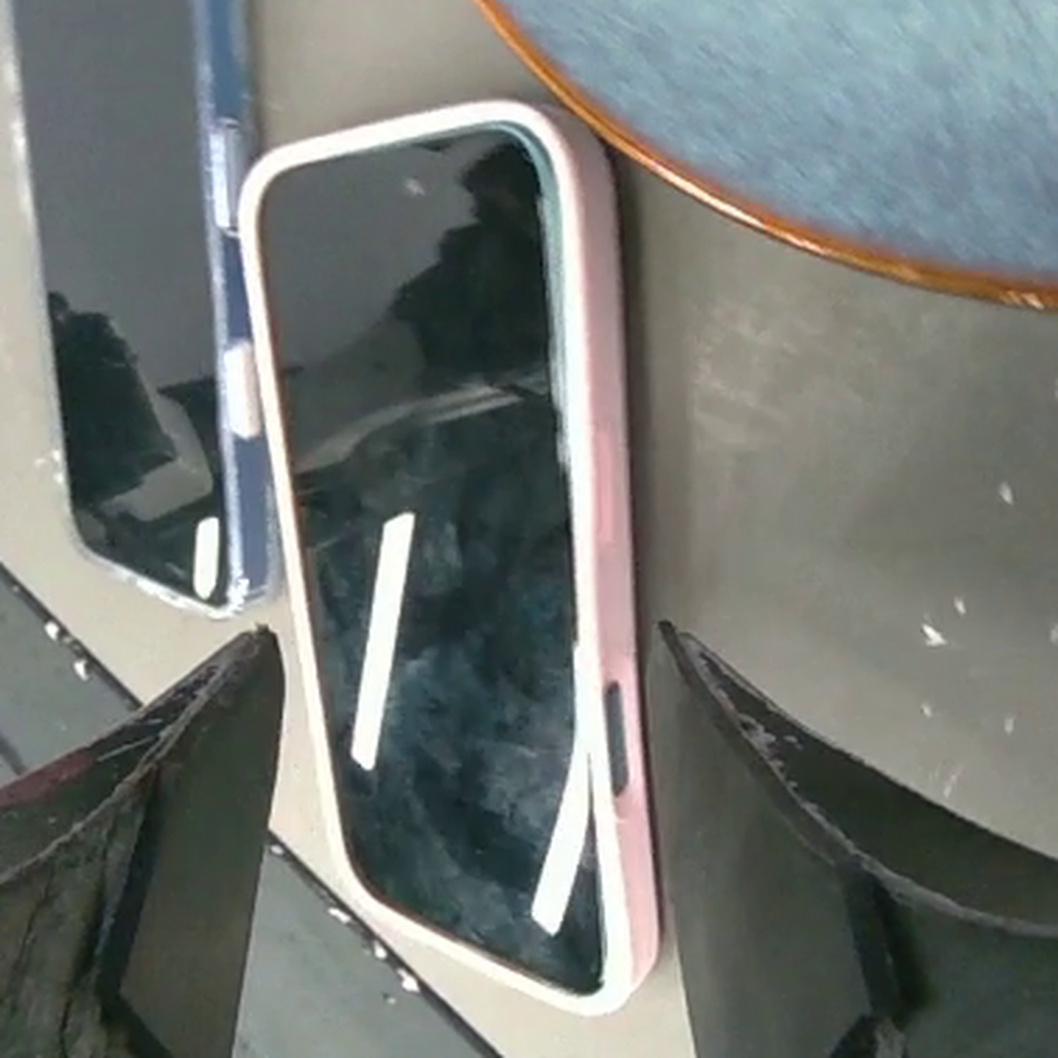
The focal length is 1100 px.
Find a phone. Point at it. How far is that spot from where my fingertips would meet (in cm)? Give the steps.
Where the fingertips would meet: pixel (467, 654), depth ≈ 14.9 cm
Phone: pixel (435, 250), depth ≈ 17.2 cm
Forward = object depth - fingertip depth = 17.2 - 14.9 = 2.3 cm
Right of the fingertips ≈ -0.6 cm
Down from the fingertips ≈ -6.0 cm
Total distance = √(forward² + right² + down²) = √(2.3² + (-0.6)² + (-6.0)²) = 6.5 cm
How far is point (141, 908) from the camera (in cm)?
8.6
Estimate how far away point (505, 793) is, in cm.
19.0
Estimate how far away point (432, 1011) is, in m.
0.236
